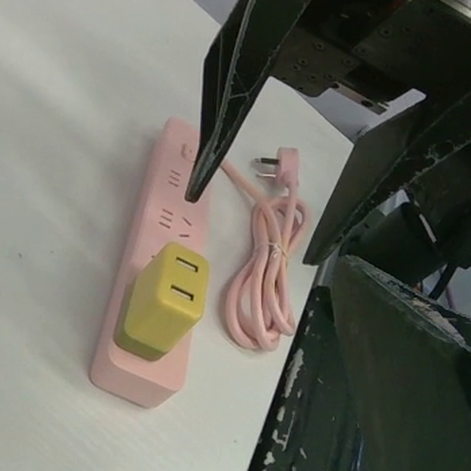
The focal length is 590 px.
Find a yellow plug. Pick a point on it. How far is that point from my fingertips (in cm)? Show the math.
Where the fingertips would meet: pixel (162, 270), depth ≈ 14.9 cm
Yellow plug: pixel (163, 310), depth ≈ 26.3 cm
Forward = object depth - fingertip depth = 26.3 - 14.9 = 11.4 cm
Right of the fingertips ≈ -0.1 cm
Down from the fingertips ≈ 3.2 cm
Total distance = √(forward² + right² + down²) = √(11.4² + (-0.1)² + 3.2²) = 11.8 cm
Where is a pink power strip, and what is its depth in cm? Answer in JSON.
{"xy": [171, 221], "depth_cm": 36.9}
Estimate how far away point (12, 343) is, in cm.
28.7
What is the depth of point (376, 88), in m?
0.281
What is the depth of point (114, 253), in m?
0.364
